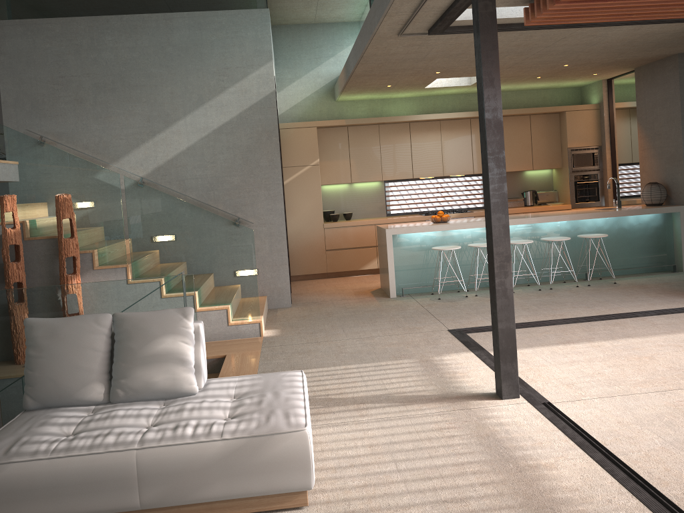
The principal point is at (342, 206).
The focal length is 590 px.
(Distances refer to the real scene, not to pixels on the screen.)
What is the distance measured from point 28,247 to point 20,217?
0.33m

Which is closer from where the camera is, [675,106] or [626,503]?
[626,503]

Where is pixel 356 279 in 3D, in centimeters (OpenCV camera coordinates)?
(23, 115, 936)

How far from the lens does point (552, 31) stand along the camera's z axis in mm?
6165

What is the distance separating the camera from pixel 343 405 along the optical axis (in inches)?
160

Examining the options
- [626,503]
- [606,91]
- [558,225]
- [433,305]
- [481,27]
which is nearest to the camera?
[626,503]

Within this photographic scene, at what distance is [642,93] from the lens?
345 inches

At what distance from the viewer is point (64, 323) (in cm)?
333

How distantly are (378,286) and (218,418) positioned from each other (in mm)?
5695

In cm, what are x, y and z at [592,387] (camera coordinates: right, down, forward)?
(175, 126, 412)

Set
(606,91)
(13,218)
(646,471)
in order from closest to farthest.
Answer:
(646,471)
(13,218)
(606,91)

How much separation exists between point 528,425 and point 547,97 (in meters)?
8.12

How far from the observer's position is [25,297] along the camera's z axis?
393cm

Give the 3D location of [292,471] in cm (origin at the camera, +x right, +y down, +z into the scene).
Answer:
(-23, 122, 273)

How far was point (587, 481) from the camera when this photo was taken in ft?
9.36

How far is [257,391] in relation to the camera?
3.31 m

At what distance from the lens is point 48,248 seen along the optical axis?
5899 millimetres

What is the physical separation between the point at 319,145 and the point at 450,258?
3.36 metres

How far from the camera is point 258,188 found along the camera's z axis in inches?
294

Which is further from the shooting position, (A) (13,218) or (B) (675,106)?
(B) (675,106)

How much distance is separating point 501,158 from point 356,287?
198 inches

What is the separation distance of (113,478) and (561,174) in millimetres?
9175

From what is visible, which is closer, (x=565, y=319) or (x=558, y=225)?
(x=565, y=319)
